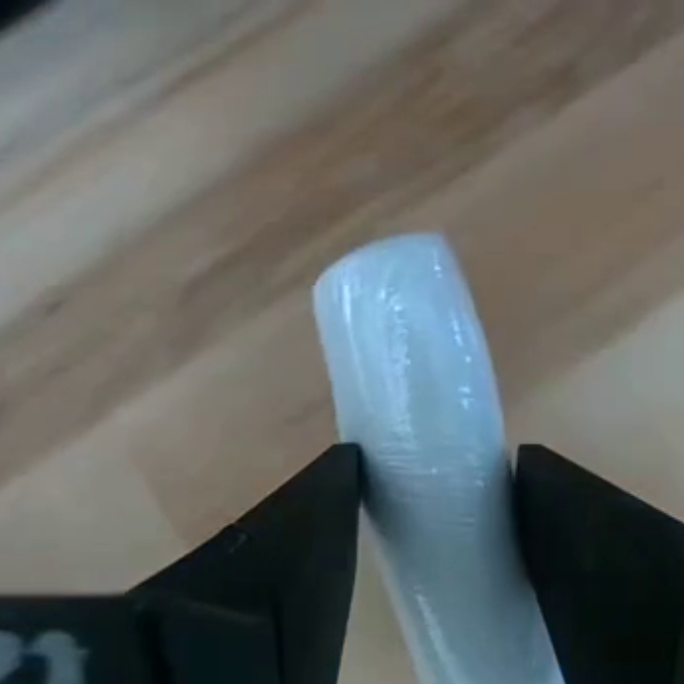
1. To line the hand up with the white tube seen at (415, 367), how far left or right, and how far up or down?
0.5 cm left; 1.7 cm up
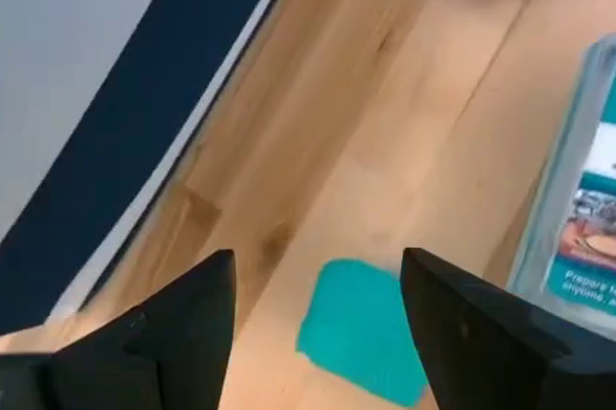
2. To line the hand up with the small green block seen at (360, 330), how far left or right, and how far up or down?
2.2 cm right; 6.1 cm down
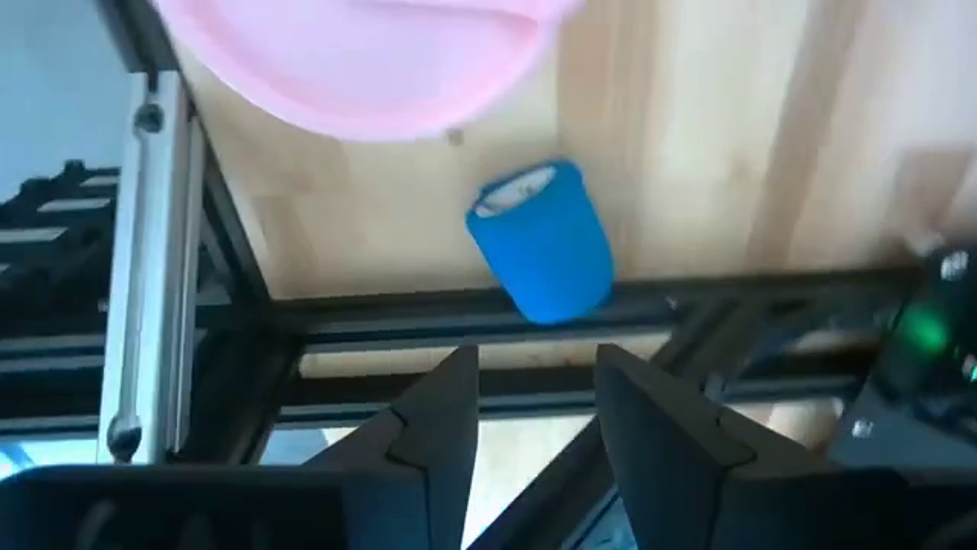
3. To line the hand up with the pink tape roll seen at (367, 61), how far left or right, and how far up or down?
3.8 cm left; 6.2 cm up
